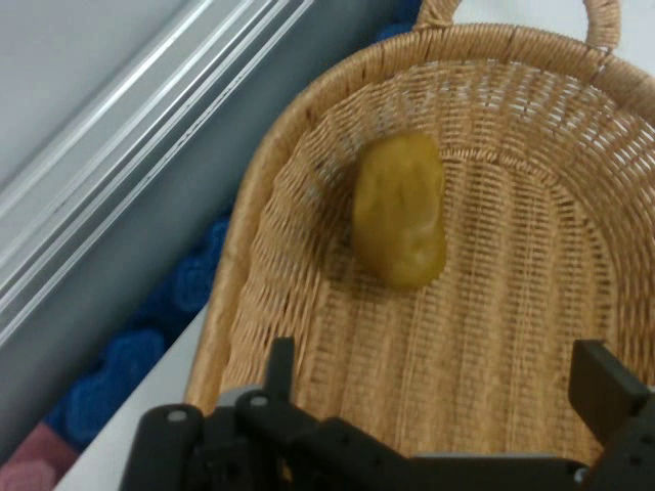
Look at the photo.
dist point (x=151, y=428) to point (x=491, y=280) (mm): 288
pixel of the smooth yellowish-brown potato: (x=399, y=210)
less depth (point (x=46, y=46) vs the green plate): no green plate visible
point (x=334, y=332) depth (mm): 367
